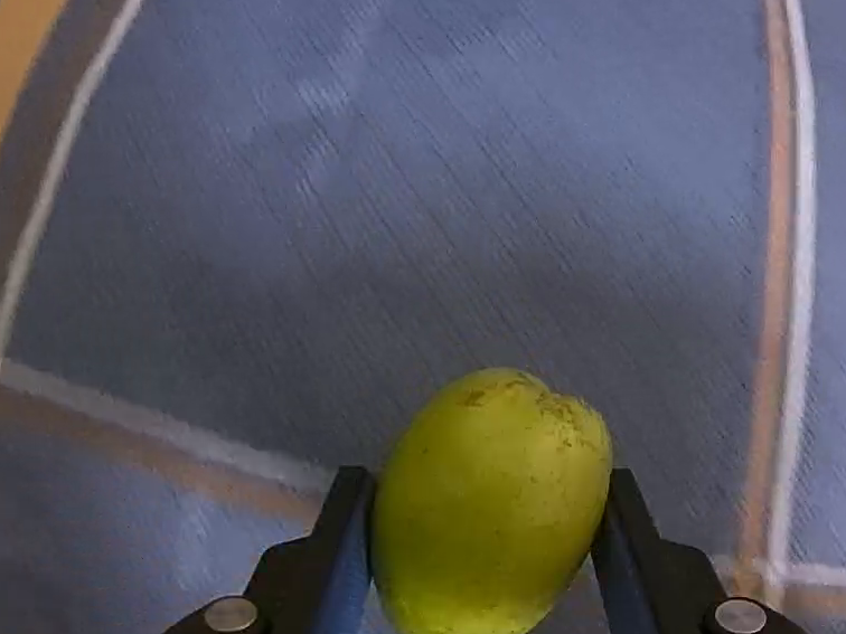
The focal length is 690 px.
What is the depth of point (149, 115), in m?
0.150
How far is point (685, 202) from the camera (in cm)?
17.1
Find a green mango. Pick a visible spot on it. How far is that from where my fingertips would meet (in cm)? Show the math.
Where the fingertips would meet: pixel (473, 480), depth ≈ 13.1 cm
Green mango: pixel (492, 488), depth ≈ 9.3 cm
Ahead = object depth - fingertip depth = 9.3 - 13.1 = -3.8 cm
Right of the fingertips ≈ 0.3 cm
Down from the fingertips ≈ -0.9 cm
Total distance = √(ahead² + right² + down²) = √((-3.8)² + 0.3² + (-0.9)²) = 3.9 cm
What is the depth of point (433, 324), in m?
0.150
